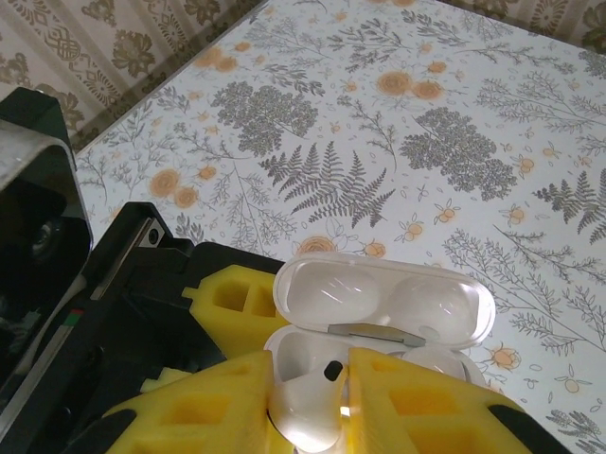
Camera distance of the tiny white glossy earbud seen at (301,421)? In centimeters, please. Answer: 8 centimetres
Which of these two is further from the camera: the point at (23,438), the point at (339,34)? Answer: the point at (339,34)
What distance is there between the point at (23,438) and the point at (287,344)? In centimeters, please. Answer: 6 centimetres
